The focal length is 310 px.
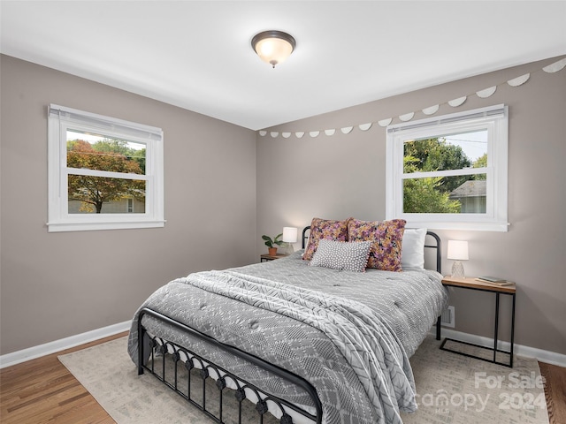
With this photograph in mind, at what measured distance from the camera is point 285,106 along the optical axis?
148 inches

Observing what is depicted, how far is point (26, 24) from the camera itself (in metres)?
2.15

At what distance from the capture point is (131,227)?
10.9 feet

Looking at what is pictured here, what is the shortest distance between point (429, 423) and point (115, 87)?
12.5ft

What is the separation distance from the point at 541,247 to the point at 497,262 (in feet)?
1.14

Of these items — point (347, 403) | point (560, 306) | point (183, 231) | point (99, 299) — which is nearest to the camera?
point (347, 403)

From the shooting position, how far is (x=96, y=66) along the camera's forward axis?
2748 mm

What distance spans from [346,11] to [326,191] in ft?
7.24

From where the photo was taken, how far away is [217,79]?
9.95 ft

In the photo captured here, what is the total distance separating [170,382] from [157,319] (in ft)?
1.72

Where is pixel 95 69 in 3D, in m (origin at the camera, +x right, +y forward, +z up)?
(-1.68, 2.80, 1.28)

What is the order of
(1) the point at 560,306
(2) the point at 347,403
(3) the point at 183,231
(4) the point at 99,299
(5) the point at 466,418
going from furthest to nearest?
(3) the point at 183,231 → (4) the point at 99,299 → (1) the point at 560,306 → (5) the point at 466,418 → (2) the point at 347,403

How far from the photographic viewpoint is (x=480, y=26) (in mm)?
2162

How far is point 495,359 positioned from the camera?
260 cm

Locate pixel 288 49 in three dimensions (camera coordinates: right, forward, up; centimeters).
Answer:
(4, 231, 121)

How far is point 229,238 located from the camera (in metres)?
4.36

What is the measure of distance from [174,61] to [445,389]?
10.8 feet

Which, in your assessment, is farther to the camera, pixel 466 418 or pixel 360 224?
pixel 360 224

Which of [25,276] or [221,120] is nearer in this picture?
[25,276]

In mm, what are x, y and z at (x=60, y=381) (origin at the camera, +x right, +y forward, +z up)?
(-1646, 2305, -1253)

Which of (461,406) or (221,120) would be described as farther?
(221,120)

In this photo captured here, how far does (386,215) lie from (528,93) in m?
1.64

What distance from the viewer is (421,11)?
2.00 meters
